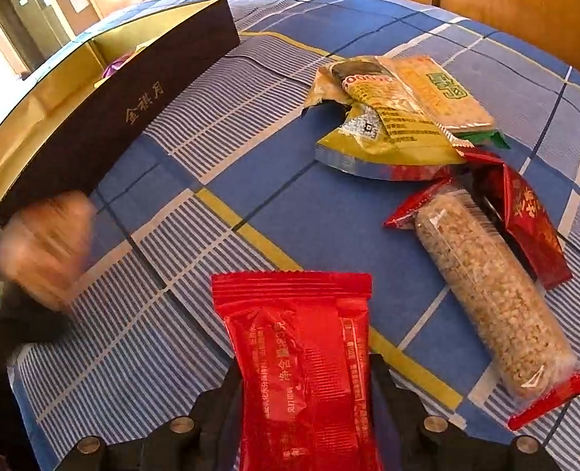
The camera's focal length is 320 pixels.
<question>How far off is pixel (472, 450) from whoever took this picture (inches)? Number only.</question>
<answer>2.2</answer>
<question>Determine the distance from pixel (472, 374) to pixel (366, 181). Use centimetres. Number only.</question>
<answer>10.5</answer>
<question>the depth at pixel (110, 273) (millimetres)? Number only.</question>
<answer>154</answer>
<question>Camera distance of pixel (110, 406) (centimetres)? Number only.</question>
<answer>11.6</answer>
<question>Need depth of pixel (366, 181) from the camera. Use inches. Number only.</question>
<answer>6.3</answer>
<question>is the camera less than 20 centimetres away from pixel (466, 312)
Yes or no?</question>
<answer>yes</answer>
